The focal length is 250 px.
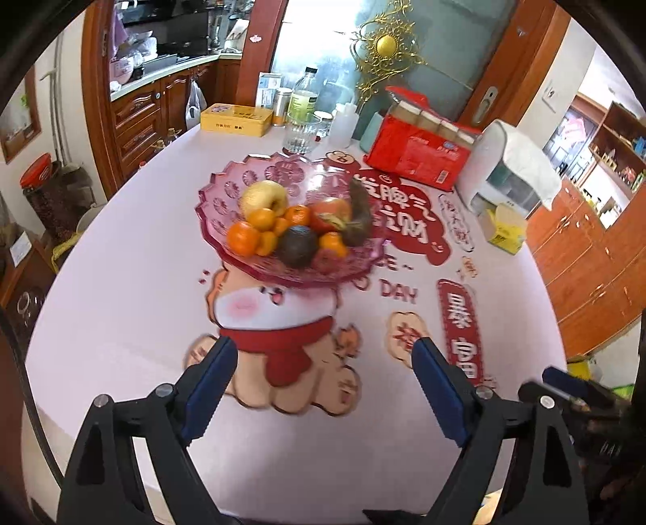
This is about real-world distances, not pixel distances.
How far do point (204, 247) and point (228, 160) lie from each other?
0.804 feet

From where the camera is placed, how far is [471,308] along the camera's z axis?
414 millimetres

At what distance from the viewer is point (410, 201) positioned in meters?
0.560

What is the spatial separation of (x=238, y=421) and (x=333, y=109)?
0.782 metres

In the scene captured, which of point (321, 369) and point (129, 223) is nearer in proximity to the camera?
point (321, 369)

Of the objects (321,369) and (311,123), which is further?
(311,123)

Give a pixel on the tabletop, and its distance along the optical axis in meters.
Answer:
(121, 323), 0.238 meters

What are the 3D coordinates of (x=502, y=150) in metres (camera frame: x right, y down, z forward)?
(0.467, -0.318, 0.457)

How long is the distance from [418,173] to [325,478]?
68.6 cm

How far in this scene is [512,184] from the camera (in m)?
0.527

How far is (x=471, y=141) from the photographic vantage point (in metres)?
0.531

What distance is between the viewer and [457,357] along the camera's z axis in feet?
1.126

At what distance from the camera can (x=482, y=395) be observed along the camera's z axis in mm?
68

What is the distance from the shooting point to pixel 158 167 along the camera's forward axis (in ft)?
1.350

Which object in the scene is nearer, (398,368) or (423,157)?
(398,368)

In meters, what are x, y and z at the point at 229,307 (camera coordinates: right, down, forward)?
(-0.116, 0.043, 0.298)

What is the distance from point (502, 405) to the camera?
61 mm

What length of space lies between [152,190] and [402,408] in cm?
54.9

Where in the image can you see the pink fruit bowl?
(226, 226)
